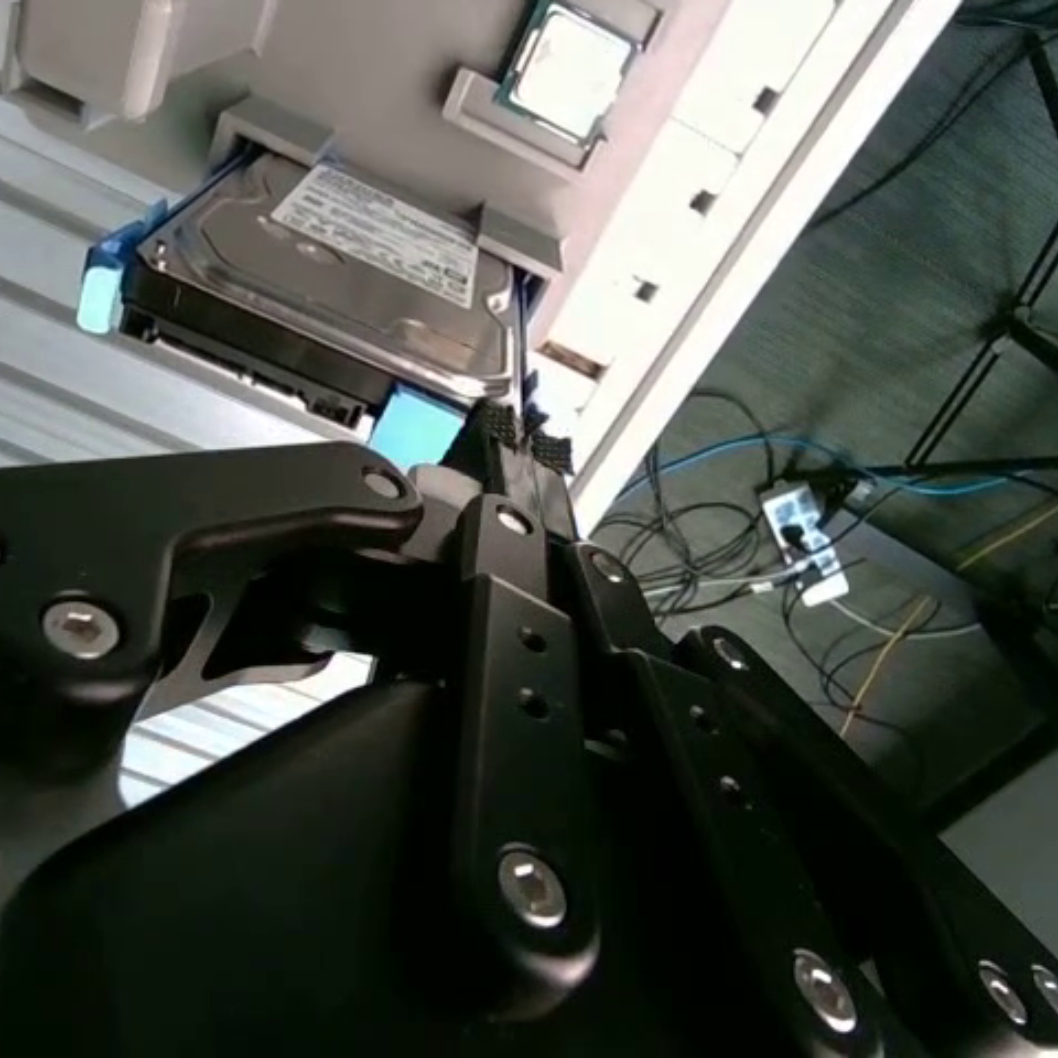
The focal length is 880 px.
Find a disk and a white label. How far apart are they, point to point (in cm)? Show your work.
Disk: at (252, 303), depth ≈ 20.3 cm
White label: at (382, 223), depth ≈ 27.7 cm
Difference across the image ≈ 5.0 cm
Depth difference = 27.7 − 20.3 = 7.4 cm
Distance = √(difference across the image² + depth difference²) = √(5.0² + 7.4²) = 8.9 cm
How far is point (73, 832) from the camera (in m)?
0.067
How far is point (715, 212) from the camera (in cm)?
33.3
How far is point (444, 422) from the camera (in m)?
0.211
